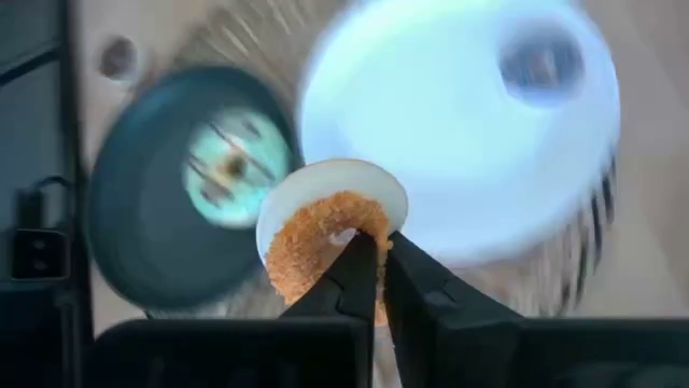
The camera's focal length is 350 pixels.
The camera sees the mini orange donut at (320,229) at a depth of 10.6 cm.
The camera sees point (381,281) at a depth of 9.4 cm.
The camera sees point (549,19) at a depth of 22.1 cm.
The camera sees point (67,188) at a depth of 33.4 cm.
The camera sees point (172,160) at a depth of 29.5 cm.
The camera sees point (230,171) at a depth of 24.1 cm.
